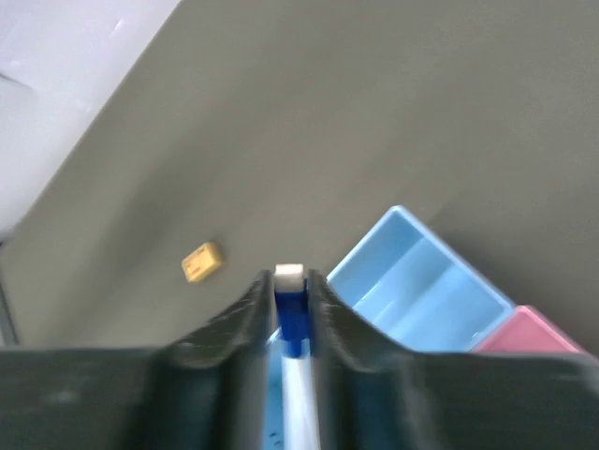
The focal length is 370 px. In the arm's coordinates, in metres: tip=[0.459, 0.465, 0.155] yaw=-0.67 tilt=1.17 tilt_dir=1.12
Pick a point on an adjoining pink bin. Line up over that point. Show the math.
Adjoining pink bin: at (527, 332)
Spot straight below the gripper: (372, 296)
Gap right in the image ≈ 0.086 m
Gap up in the image ≈ -0.021 m
Image right, in the arm's axes = (cos(yaw), sin(yaw)) = (cos(-0.67), sin(-0.67)) = (0.784, -0.621)
Image up, in the arm's axes = (-sin(yaw), cos(yaw)) = (0.621, 0.784)
Move = gap right × image right + gap up × image up = 0.086 × (0.784, -0.621) + (-0.021) × (0.621, 0.784) = (0.054, -0.070) m
New position = tip + move = (0.459, 0.465) + (0.054, -0.070) = (0.513, 0.395) m
Length of the move = √(0.054² + (-0.070)²) = 0.088 m
Lined up before moving (within 0.02 m)? 0.088 ≥ 0.02, so no
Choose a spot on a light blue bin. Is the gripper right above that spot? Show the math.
Light blue bin: at (402, 278)
Spot straight below the gripper: (372, 296)
Gap right in the image ≈ 0.022 m
Gap up in the image ≈ 0.011 m
Image right, in the arm's axes = (cos(yaw), sin(yaw)) = (cos(-0.67), sin(-0.67)) = (0.784, -0.621)
Image up, in the arm's axes = (-sin(yaw), cos(yaw)) = (0.621, 0.784)
Move = gap right × image right + gap up × image up = 0.022 × (0.784, -0.621) + 0.011 × (0.621, 0.784) = (0.024, -0.005) m
New position = tip + move = (0.459, 0.465) + (0.024, -0.005) = (0.483, 0.460) m
Length of the move = √(0.024² + (-0.005)²) = 0.025 m
Lined up (within 0.02 m)? 0.025 ≥ 0.02, so no
